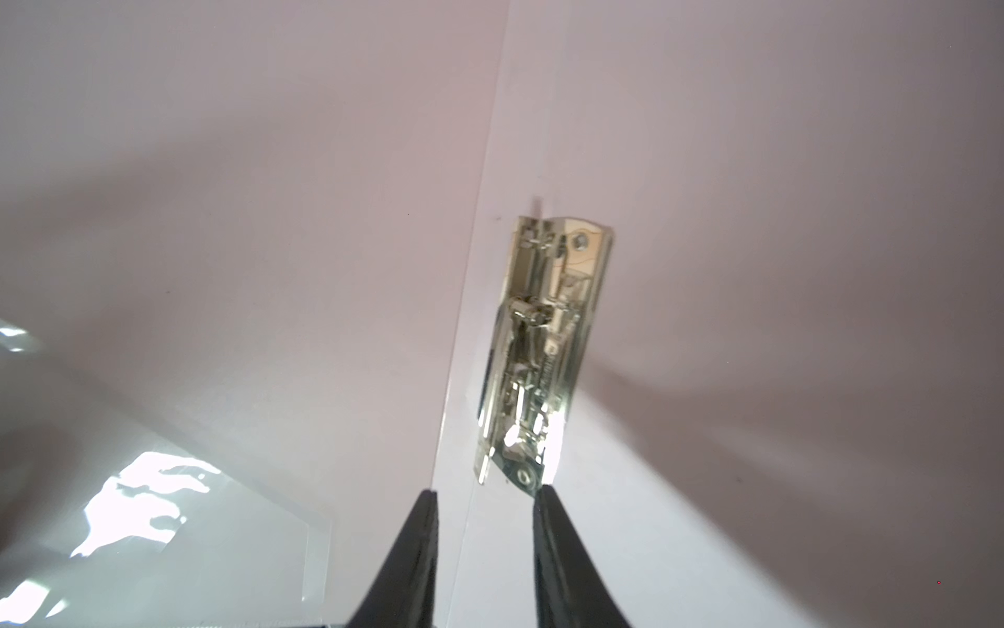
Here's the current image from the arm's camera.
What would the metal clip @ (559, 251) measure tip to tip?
3.8 inches
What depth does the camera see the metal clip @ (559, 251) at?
4.7 inches
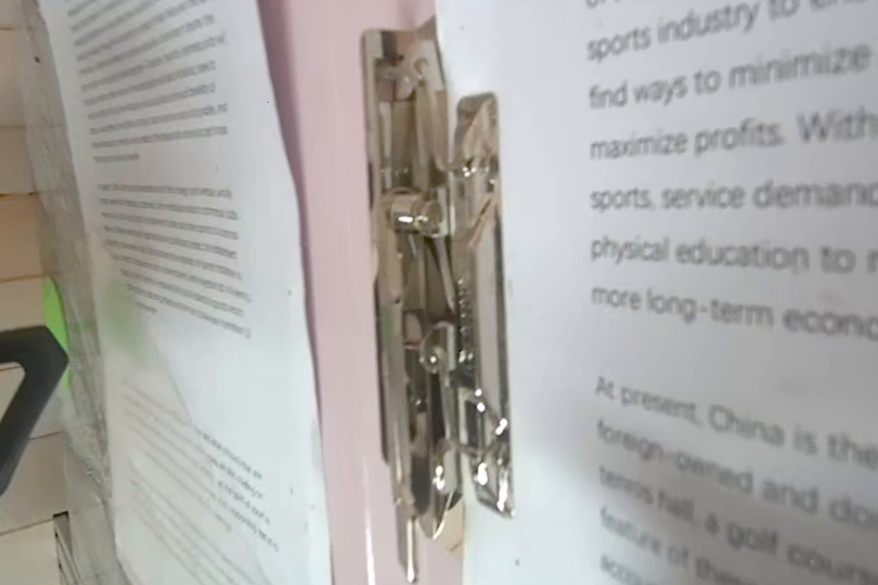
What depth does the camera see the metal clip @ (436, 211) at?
5.1 inches
